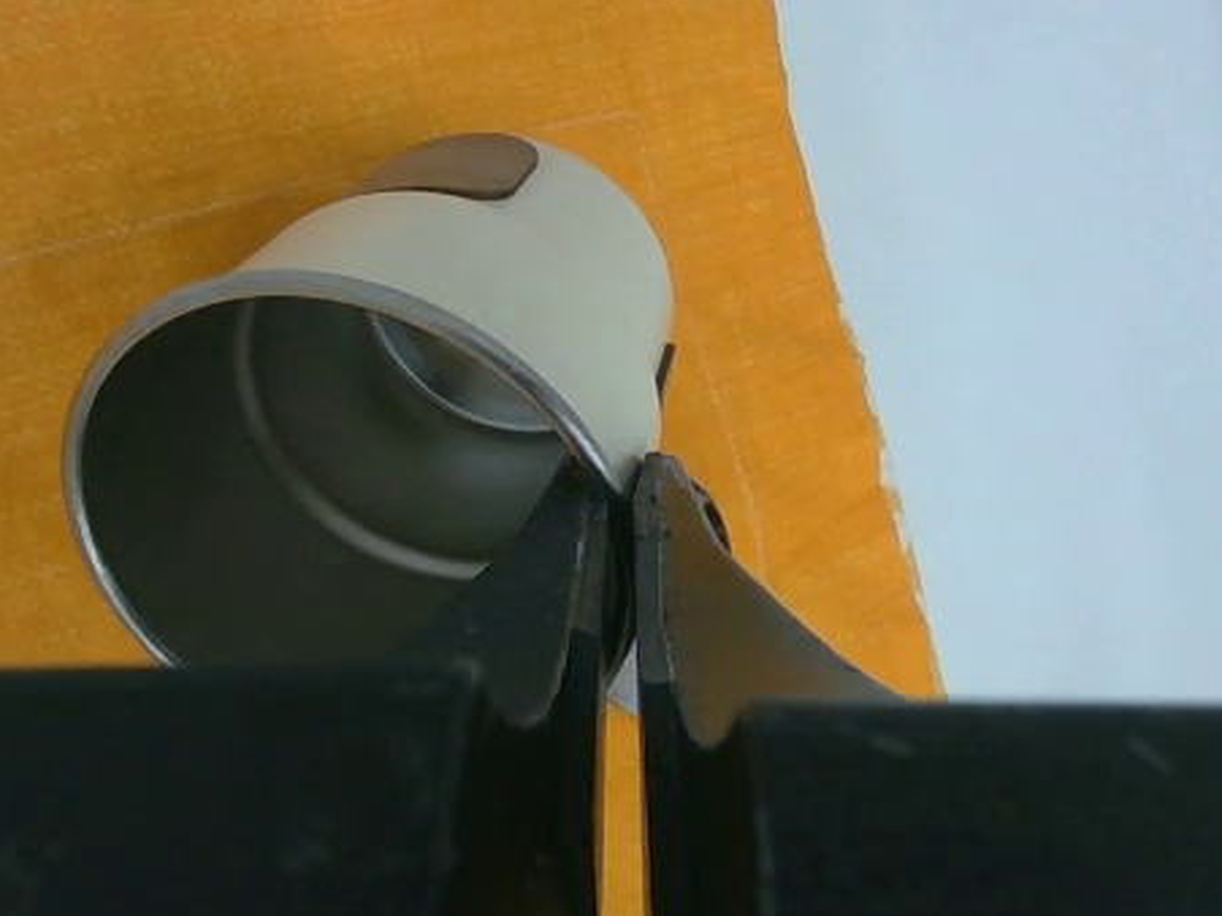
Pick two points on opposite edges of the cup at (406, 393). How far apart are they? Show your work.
Actual span ≈ 10.7 cm
Opposite edges: (99, 582), (658, 240)
Apparent span = √((658 - 99)² + (582 - 240)²) = 655 px
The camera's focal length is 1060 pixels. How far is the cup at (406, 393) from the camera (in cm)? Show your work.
Distance = focal length · actual span / apparent span = 1060 · 10.7 / 655 = 17.3 cm
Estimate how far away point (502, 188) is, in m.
0.160
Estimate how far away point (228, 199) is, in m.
0.201
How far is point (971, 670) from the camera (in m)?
0.308
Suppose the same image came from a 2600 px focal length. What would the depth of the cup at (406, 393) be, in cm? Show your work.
Distance = focal length · actual span / apparent span = 2600 · 10.7 / 655 = 42.5 cm
